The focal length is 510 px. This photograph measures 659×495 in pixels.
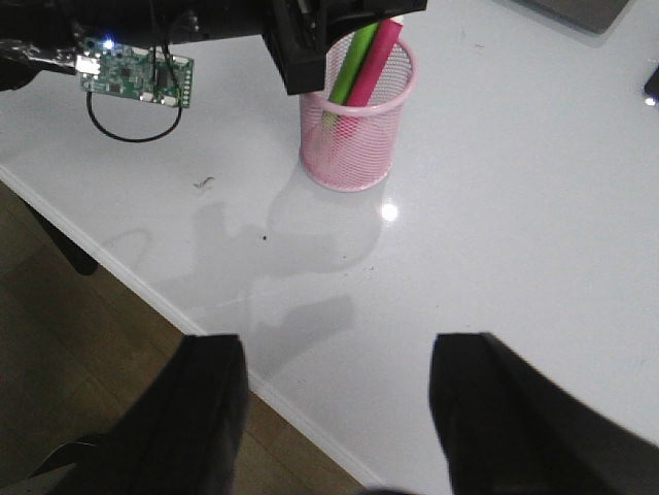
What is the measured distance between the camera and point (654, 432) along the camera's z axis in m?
0.34

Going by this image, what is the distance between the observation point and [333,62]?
0.39 metres

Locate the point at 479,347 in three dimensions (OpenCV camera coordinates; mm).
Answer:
(31, 22, 102)

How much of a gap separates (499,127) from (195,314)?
0.31 m

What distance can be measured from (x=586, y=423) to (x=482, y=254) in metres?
0.33

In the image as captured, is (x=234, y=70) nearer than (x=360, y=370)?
No

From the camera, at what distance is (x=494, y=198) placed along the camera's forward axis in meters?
0.42

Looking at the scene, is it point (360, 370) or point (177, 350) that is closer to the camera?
point (177, 350)

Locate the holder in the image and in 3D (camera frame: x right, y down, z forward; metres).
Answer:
[355, 138], at (0.021, -0.070, 0.366)

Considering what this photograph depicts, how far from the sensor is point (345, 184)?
1.366 ft

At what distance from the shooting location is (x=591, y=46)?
517 mm

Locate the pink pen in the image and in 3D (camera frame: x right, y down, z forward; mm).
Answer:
[377, 54], at (37, -131, 367)

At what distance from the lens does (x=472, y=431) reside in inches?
3.23

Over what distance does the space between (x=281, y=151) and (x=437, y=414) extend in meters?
0.36

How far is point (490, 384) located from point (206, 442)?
5.0cm

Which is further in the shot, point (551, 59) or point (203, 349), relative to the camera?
point (551, 59)

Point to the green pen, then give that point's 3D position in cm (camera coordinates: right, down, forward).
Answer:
(351, 58), at (1.9, -13.1, 37.6)

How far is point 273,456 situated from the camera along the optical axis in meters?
1.02

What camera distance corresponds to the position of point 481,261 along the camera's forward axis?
396 mm

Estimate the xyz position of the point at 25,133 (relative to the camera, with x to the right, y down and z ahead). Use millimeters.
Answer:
(-262, -89, 446)
